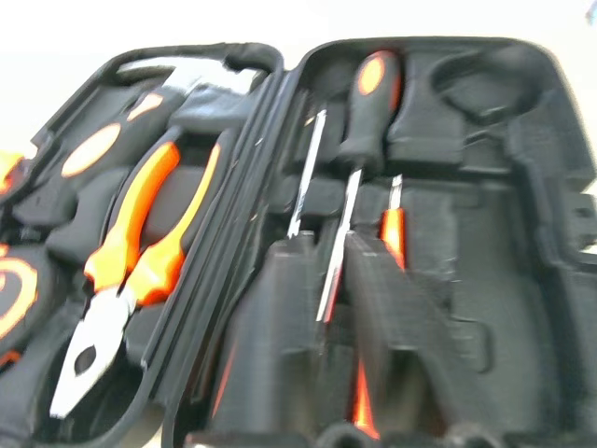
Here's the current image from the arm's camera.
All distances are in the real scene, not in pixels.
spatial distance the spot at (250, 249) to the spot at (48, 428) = 10 centimeters
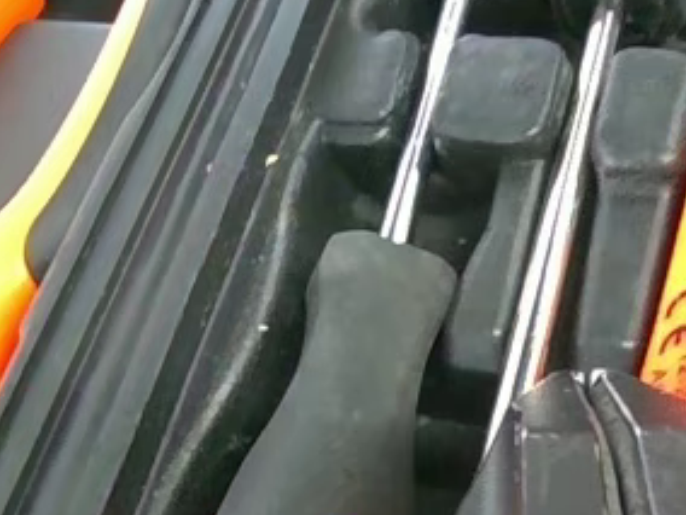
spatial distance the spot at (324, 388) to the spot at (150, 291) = 3 centimeters
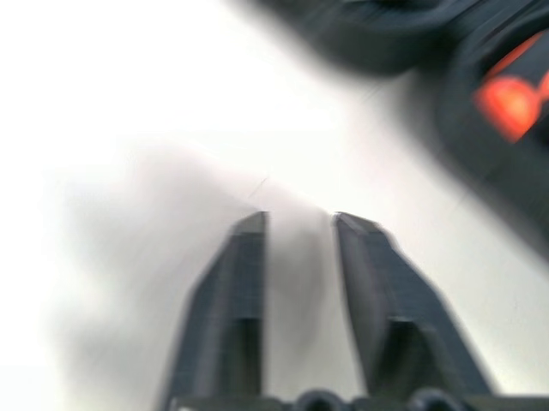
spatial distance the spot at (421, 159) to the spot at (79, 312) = 12 centimeters
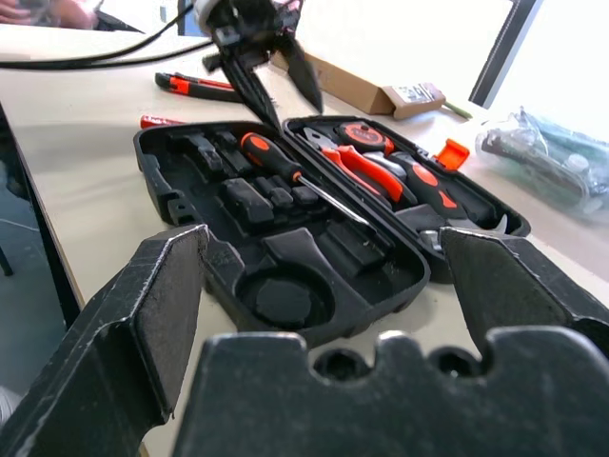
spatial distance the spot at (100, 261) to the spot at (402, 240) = 20 centimeters
